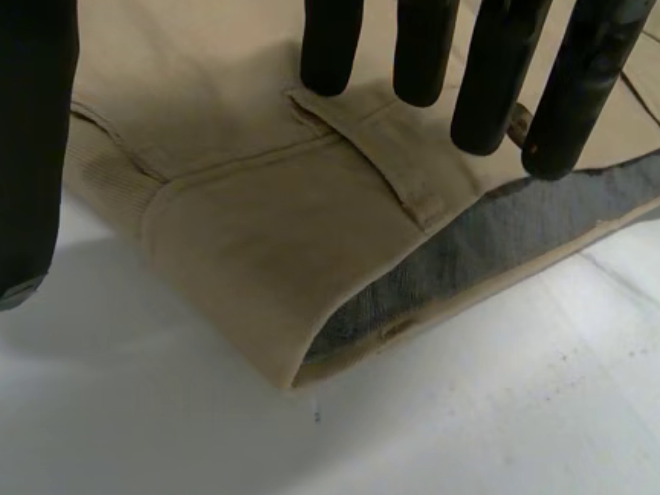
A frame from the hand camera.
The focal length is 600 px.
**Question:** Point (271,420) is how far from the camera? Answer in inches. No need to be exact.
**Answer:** 5 inches

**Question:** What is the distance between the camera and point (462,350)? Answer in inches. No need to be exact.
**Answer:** 6 inches

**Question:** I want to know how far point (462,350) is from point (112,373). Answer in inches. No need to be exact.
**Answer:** 4 inches

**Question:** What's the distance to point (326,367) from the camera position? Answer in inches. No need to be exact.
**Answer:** 5 inches

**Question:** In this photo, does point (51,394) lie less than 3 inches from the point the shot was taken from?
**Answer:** nope

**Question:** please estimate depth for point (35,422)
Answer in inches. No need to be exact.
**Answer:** 4 inches

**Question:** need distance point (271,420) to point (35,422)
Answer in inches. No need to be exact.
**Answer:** 2 inches

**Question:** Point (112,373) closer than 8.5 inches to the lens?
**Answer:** yep

